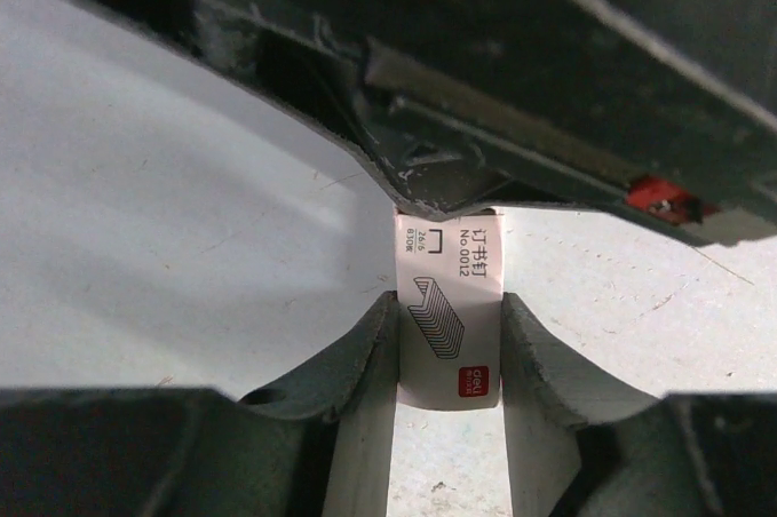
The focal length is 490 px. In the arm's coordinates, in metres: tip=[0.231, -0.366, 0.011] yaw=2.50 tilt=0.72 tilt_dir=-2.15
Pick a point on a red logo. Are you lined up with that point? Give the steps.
Red logo: pixel (475, 374)
Spot straight below the gripper: (452, 302)
Error right in the picture ≈ 0.008 m
Error up in the picture ≈ -0.018 m
Picture right, in the arm's axes = (cos(yaw), sin(yaw)) = (cos(2.50), sin(2.50)) = (-0.801, 0.598)
Picture up, in the arm's axes = (-sin(yaw), cos(yaw)) = (-0.598, -0.801)
Move = error right · picture right + error up · picture up = 0.008 · (-0.801, 0.598) + (-0.018) · (-0.598, -0.801) = (0.004, 0.019) m
Goal = tip + move = (0.231, -0.366) + (0.004, 0.019) = (0.235, -0.347) m
Length of the move = √(0.004² + 0.019²) = 0.019 m
Lined up (within 0.02 m)? 0.019 < 0.02, so yes
